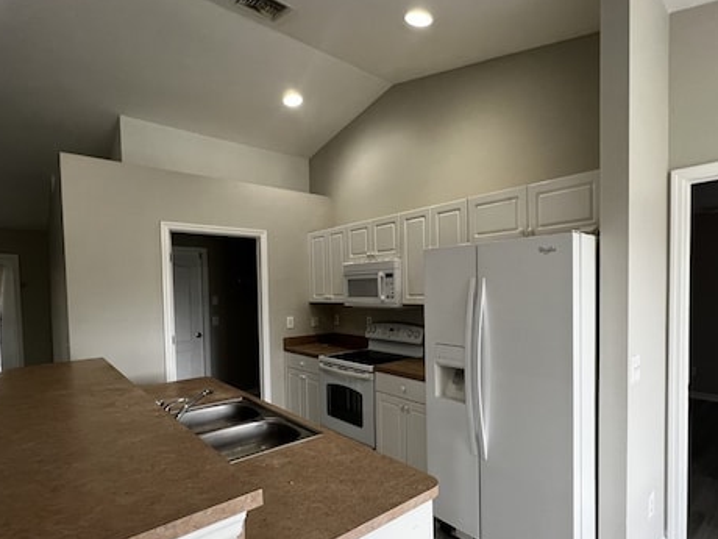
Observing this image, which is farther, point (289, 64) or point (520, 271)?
point (289, 64)

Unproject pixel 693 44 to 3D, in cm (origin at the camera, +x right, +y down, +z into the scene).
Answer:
(171, -114, 213)

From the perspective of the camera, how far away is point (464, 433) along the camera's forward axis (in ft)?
7.49

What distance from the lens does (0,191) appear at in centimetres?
516

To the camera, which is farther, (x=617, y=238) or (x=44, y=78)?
(x=44, y=78)

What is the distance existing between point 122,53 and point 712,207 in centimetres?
609

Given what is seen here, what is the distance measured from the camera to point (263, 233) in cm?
433

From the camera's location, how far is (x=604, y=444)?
1.85 m

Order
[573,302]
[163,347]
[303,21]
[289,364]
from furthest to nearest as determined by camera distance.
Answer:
[289,364], [163,347], [303,21], [573,302]

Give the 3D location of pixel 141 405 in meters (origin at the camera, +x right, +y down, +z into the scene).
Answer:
(-0.66, 0.42, 1.37)

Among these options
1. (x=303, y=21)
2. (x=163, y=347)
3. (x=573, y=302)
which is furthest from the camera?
(x=163, y=347)

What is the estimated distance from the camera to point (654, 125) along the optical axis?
6.72 ft

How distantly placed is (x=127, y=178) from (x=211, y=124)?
1047 millimetres

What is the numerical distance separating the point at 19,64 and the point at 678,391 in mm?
4667

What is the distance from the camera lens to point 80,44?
3.25 metres

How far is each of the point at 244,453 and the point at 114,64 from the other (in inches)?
120

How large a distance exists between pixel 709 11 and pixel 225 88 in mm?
3331

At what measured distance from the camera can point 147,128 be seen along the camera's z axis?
415 centimetres

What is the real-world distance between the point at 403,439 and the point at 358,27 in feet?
9.14

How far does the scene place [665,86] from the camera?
2173 mm

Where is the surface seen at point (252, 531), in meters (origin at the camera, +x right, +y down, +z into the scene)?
(-0.25, 0.62, 0.99)

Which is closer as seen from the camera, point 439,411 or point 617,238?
point 617,238

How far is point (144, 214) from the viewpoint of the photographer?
12.0 ft
